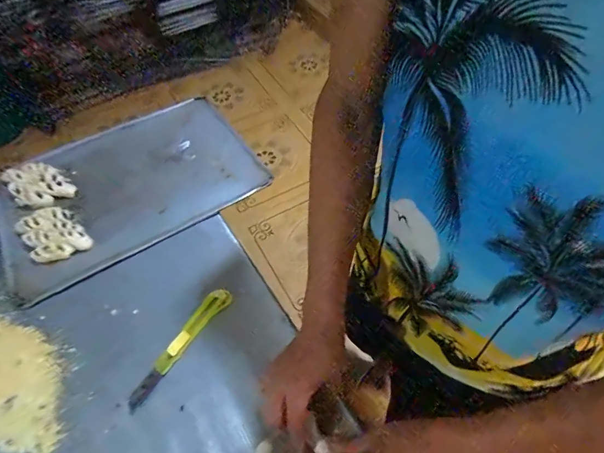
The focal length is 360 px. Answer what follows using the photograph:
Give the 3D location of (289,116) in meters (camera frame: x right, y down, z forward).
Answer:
(-0.064, -0.587, 1.922)

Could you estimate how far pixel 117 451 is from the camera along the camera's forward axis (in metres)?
0.454

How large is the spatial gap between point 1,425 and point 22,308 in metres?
0.152

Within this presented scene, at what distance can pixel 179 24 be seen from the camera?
1591 mm

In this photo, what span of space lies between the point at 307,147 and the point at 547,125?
1698mm

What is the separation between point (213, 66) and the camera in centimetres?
188.8

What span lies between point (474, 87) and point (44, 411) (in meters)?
0.595

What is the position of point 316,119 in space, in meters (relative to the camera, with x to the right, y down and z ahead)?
(0.018, -0.128, 0.433)

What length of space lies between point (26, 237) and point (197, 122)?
14.23 inches

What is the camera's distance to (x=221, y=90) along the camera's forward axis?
1.926 m

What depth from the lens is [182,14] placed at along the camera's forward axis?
62.57 inches

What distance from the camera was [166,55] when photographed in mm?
1742

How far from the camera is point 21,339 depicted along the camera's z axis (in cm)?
51.2

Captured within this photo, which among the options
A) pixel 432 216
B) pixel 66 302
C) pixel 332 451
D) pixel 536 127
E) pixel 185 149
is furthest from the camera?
pixel 185 149

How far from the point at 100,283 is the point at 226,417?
277 millimetres

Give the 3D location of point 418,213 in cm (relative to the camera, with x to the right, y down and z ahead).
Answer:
(11.5, -1.3, 35.5)

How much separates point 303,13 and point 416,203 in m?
2.144

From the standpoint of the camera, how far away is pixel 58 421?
0.457 meters

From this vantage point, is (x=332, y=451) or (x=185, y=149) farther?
(x=185, y=149)

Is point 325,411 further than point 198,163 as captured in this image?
No

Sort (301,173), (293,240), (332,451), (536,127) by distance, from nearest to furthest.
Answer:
(536,127) < (332,451) < (293,240) < (301,173)

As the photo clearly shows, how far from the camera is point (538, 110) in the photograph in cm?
21.5

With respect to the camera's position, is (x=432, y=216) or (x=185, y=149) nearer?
(x=432, y=216)
